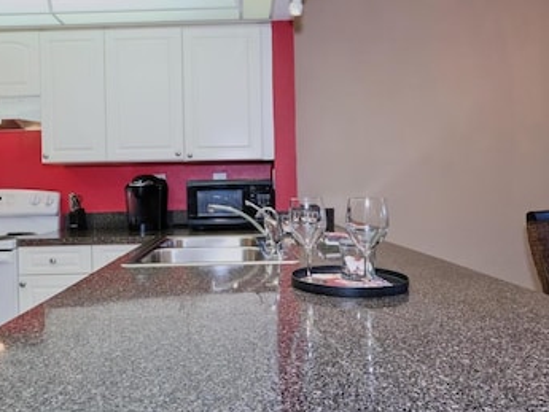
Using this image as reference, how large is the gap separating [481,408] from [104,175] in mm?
2932

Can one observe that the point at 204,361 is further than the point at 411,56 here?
No

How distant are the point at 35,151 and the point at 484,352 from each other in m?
3.06

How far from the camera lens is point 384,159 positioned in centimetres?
290

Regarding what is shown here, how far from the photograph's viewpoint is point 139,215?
9.10 feet

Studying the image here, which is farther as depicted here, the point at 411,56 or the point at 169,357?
the point at 411,56

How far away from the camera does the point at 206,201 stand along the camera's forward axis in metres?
2.74

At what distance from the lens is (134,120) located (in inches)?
109

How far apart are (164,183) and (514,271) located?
2.10 m

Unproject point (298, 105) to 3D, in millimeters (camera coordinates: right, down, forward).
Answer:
(138, -625, 2926)

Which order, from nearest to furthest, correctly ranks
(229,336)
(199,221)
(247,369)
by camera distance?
(247,369) → (229,336) → (199,221)

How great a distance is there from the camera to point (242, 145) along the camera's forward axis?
2.83m

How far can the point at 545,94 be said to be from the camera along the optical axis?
9.01ft

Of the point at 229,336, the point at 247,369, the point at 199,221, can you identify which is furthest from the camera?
the point at 199,221

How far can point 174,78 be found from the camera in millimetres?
2779

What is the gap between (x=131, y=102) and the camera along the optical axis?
2766 mm

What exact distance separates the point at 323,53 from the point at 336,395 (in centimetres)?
272

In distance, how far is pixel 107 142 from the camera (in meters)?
2.76

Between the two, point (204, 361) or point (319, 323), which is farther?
point (319, 323)

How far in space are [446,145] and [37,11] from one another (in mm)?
2468

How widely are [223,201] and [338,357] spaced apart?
2236mm

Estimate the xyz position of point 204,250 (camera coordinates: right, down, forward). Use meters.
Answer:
(-0.27, 0.17, 1.78)

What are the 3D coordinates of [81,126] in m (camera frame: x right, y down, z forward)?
(-1.17, -0.48, 2.75)
